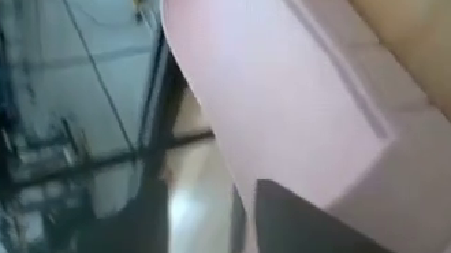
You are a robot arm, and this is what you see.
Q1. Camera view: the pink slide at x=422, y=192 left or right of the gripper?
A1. right

